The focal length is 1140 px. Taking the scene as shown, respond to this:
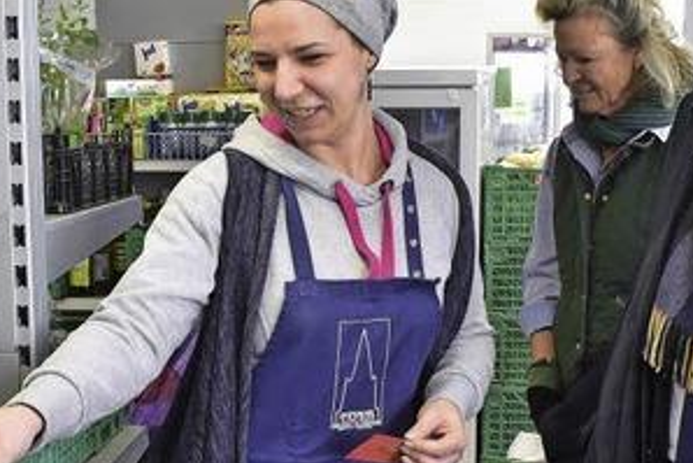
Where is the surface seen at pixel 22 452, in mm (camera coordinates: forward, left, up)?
(1290, 369, -252)

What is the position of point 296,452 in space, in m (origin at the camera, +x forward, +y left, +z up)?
(1.74, 0.08, -0.34)

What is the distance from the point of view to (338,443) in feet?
5.81

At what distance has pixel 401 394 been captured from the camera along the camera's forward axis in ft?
6.06

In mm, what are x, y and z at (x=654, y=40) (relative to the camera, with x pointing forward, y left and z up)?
(2409, -648, 399)

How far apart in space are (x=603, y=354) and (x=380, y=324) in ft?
2.59

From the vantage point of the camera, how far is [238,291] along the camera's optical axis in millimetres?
1667

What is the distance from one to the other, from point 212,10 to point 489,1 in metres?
1.56

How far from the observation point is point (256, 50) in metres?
1.71

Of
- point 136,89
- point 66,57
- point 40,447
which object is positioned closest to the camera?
point 40,447

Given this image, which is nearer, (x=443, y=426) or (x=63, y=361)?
(x=63, y=361)

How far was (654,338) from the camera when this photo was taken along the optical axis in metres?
1.76

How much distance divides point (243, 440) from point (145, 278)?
284 millimetres

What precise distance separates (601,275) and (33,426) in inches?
54.5

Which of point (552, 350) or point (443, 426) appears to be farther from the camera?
point (552, 350)

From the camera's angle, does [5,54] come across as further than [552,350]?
No

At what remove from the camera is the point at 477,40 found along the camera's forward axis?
488 cm

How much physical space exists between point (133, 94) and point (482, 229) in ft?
4.08

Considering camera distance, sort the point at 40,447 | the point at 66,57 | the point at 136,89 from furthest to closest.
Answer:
the point at 136,89 > the point at 66,57 > the point at 40,447

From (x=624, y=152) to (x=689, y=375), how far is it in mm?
760

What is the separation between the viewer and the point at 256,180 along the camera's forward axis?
67.1 inches

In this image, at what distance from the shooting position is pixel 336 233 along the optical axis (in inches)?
69.6

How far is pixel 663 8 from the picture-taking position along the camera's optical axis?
96.2 inches
